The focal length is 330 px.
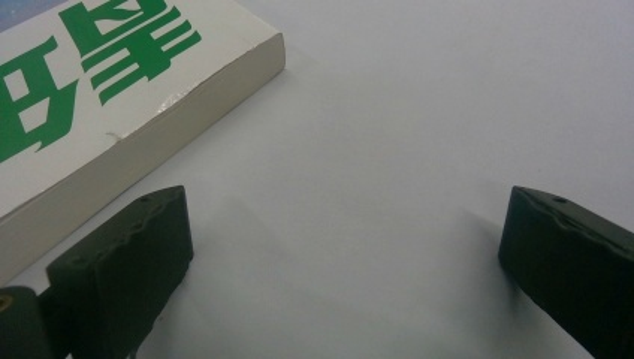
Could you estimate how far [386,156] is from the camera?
0.11 meters

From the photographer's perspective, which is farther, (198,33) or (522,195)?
(198,33)

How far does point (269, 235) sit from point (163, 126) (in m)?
0.05

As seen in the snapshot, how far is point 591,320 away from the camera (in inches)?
2.45

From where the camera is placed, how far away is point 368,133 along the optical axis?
0.379 feet

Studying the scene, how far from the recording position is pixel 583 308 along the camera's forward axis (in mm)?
63

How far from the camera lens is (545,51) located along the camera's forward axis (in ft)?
0.44

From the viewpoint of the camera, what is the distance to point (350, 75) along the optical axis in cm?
12.8

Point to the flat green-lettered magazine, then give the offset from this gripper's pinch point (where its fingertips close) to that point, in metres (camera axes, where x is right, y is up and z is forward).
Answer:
[88, 96], offset (-0.079, 0.032, -0.013)

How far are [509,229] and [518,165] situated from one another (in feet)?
0.14

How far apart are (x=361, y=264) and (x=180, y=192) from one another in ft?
0.17

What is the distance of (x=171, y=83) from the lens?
10.2 centimetres

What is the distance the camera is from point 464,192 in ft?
0.35

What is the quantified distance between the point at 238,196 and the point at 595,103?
137 mm

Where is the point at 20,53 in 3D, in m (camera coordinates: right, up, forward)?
(-0.100, 0.042, 0.109)

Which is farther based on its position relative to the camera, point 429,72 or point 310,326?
point 429,72

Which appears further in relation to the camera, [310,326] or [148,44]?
[148,44]

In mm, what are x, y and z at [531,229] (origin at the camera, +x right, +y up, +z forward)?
(49, -11, 73)
